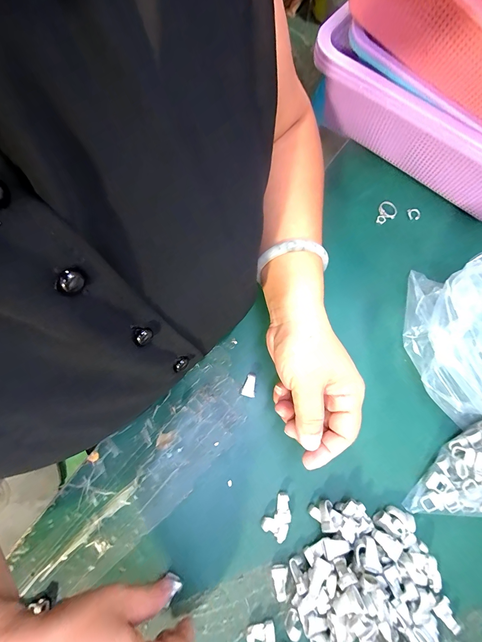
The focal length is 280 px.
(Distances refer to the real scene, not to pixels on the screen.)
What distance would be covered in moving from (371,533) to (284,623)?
102mm

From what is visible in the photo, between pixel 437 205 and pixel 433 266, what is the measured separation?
0.283 feet

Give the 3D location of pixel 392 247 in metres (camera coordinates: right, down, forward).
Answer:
(0.178, -0.087, 0.330)

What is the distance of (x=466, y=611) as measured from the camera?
9.43 inches

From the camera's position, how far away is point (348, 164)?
0.36 meters

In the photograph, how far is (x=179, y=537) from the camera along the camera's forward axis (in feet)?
0.81

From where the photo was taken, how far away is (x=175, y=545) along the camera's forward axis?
0.24 metres

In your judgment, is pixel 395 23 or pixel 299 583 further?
pixel 395 23

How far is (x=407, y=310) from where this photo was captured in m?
0.30

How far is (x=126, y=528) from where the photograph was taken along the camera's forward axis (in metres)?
0.25

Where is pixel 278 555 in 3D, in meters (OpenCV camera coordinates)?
(0.033, 0.206, 0.245)

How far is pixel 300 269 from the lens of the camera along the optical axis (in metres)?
0.24

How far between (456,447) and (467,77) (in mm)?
334

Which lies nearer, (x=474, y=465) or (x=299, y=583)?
(x=299, y=583)

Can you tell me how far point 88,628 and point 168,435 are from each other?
0.421 feet

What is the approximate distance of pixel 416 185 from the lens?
351 mm

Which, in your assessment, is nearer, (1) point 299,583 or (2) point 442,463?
(1) point 299,583

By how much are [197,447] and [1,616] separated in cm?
15.2

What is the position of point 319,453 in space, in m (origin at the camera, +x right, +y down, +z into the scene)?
(0.060, 0.101, 0.213)

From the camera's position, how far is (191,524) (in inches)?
9.78

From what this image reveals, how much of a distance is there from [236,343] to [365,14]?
34.4 centimetres
